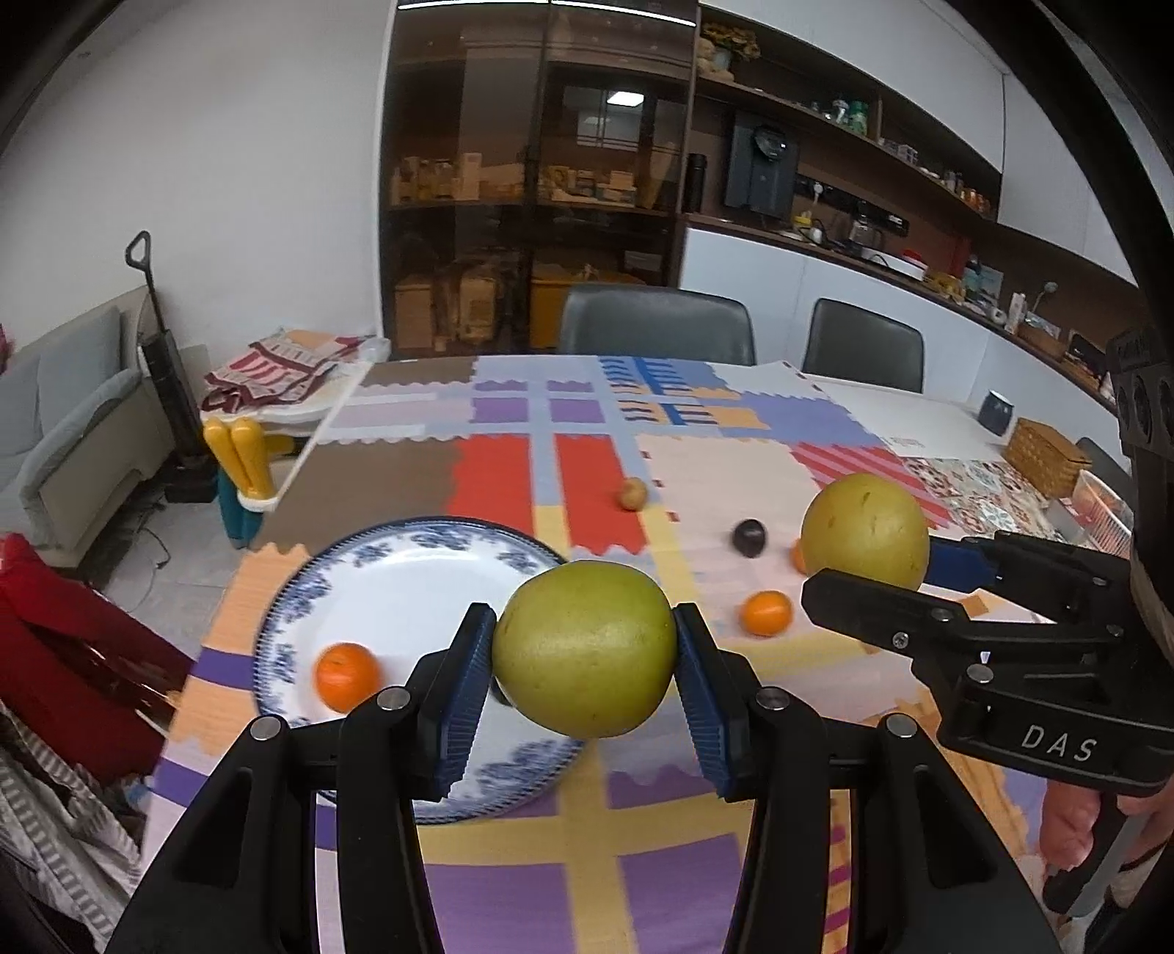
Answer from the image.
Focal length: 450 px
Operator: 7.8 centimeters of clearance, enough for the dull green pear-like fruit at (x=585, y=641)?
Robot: yes
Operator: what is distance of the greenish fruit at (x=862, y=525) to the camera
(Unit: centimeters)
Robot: It's 12.1 centimeters away.
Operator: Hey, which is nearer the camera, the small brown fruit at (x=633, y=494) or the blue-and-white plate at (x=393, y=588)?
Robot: The blue-and-white plate is in front.
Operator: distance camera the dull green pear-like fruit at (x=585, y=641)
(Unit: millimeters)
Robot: Approximately 89 millimeters.
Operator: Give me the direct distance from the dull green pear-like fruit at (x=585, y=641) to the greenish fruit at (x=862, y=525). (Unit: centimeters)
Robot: Estimated: 9.4 centimeters.
